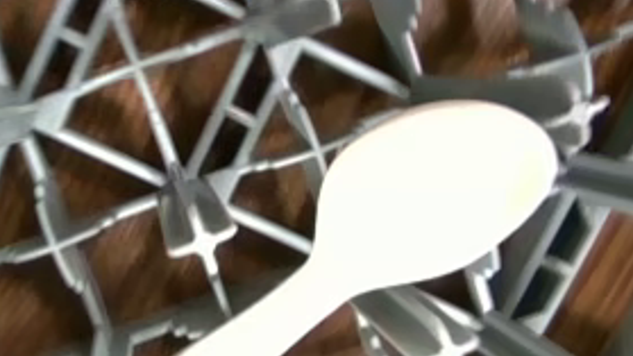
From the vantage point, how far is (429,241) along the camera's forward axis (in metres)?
0.146

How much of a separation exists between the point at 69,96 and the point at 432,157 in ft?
0.369

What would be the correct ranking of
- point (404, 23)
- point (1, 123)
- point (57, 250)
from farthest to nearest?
1. point (404, 23)
2. point (57, 250)
3. point (1, 123)

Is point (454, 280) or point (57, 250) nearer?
point (57, 250)

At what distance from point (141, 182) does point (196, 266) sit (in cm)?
3.1

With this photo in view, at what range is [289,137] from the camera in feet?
0.713

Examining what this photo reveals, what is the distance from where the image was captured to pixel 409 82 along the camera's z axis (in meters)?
0.223

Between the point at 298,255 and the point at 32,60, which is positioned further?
the point at 298,255

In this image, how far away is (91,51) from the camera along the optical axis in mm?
200

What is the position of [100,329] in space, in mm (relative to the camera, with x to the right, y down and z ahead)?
(-63, 45, 210)

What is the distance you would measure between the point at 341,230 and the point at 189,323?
0.275 ft

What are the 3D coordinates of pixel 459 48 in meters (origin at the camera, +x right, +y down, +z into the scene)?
(0.041, -0.038, 0.233)

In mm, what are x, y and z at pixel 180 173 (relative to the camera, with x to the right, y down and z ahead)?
(-39, -1, 208)

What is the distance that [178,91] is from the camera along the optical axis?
21.2 centimetres

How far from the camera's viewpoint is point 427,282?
23.3 centimetres

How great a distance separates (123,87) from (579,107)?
0.398ft

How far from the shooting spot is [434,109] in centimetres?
12.7

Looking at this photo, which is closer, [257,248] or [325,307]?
[325,307]

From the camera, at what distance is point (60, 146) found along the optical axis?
0.207 m

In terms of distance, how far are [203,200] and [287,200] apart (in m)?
0.041

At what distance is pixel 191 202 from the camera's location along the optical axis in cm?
18.7

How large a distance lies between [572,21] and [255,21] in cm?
8.9

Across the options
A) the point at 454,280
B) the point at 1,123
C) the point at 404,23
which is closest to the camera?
the point at 1,123
